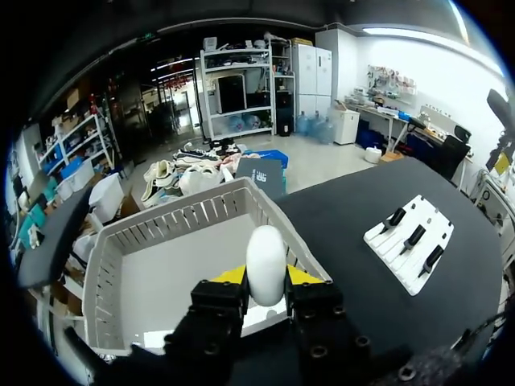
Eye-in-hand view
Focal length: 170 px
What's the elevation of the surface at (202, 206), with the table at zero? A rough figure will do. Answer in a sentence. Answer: Its height is 5 cm.
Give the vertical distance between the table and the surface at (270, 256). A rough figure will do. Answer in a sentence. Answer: It's 15 cm up.
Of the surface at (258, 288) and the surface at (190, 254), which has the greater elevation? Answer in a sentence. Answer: The surface at (258, 288) is higher.
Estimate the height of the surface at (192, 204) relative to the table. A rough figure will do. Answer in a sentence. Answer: It's 6 cm up.
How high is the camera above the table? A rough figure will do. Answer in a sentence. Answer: The camera is at 24 cm.
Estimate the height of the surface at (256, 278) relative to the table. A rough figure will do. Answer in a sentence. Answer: It's 14 cm up.
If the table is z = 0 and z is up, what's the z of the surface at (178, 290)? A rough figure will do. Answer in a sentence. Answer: Its height is 0 cm.
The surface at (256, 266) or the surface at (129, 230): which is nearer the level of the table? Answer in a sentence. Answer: It's the surface at (129, 230).
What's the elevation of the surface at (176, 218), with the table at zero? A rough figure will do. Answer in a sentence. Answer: Its height is 5 cm.
